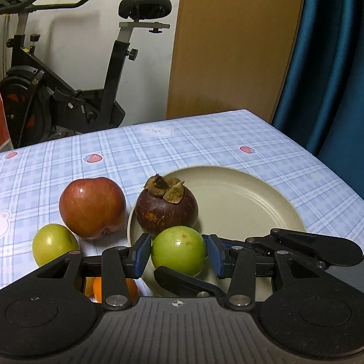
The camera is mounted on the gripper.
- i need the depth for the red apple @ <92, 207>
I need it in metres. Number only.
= 0.176
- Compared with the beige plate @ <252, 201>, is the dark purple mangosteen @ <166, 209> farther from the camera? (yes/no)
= no
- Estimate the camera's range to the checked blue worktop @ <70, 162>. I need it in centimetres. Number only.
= 29.9
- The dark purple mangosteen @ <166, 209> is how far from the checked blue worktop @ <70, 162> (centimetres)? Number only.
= 20.7
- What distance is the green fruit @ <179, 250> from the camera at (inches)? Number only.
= 5.4
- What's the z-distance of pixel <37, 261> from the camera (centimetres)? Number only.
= 14.6
